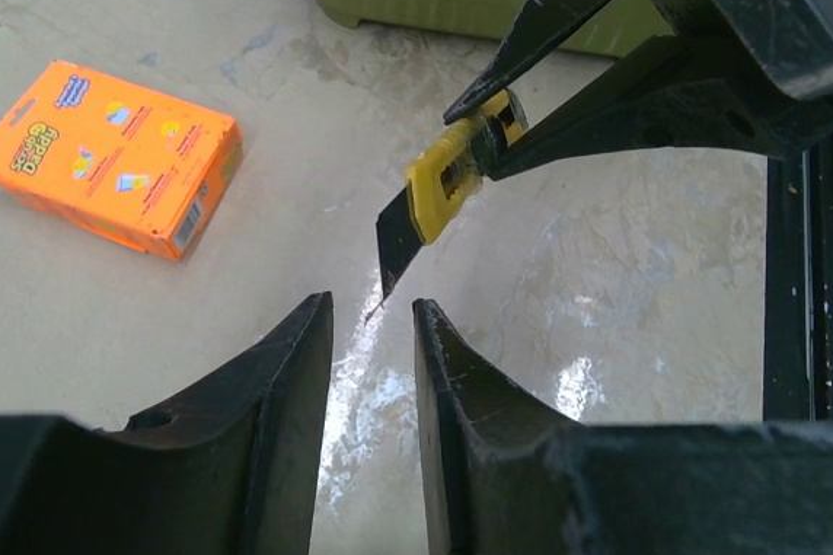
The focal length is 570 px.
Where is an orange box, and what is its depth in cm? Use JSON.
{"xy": [108, 153], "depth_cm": 38.9}
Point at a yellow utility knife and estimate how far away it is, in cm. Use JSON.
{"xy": [450, 168], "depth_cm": 17.9}
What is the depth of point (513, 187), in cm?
44.4
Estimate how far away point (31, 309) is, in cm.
38.1
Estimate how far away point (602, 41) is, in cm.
47.1
